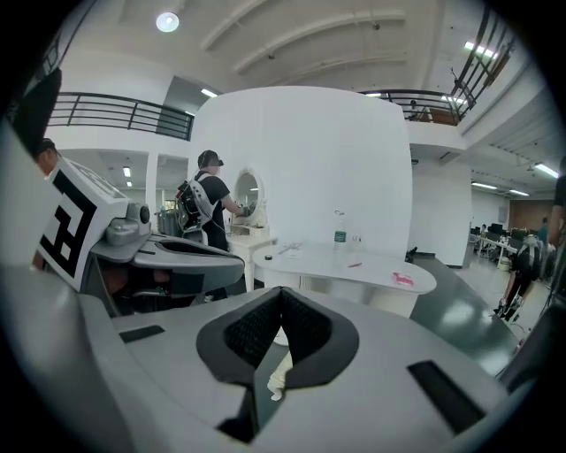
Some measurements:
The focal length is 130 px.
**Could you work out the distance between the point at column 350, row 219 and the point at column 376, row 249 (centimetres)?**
30.5 cm.

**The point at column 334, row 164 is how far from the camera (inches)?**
38.7 in.

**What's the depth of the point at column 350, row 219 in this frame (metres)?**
0.959 m.

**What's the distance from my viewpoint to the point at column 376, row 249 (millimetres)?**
898 mm.

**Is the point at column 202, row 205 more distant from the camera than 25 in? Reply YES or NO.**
YES.

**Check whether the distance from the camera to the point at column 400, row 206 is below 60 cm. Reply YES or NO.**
NO.

